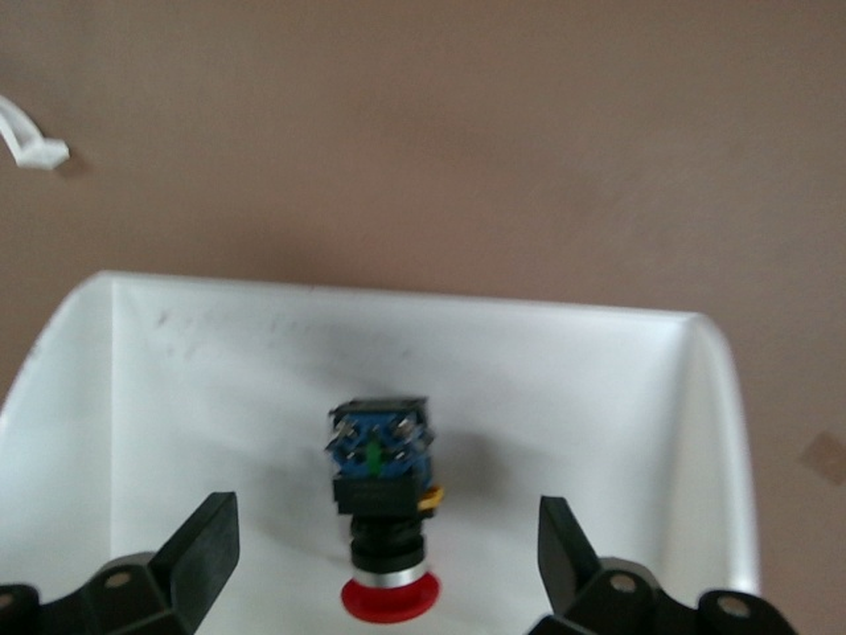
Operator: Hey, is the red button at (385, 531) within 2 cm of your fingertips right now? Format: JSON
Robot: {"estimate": false}
